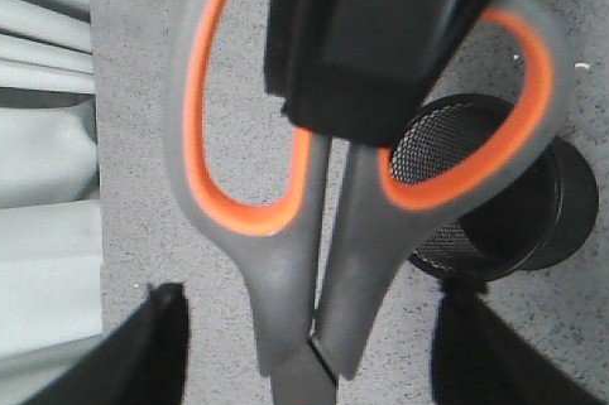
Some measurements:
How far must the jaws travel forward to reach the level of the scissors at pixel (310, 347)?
1.0 centimetres

